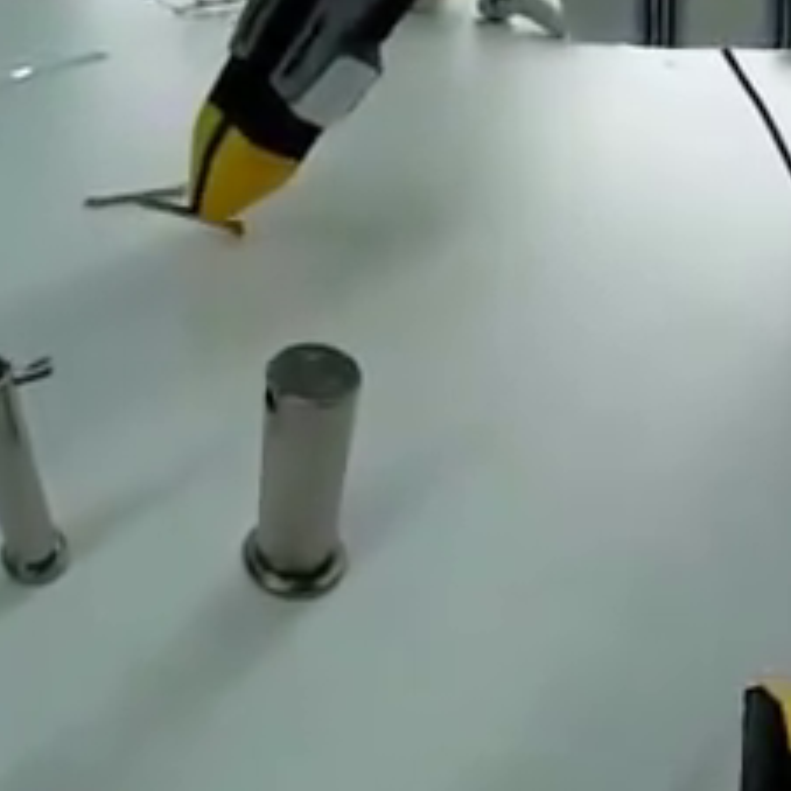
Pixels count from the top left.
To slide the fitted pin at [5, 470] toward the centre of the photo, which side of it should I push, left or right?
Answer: left
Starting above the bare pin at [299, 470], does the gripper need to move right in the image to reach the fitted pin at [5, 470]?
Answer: no
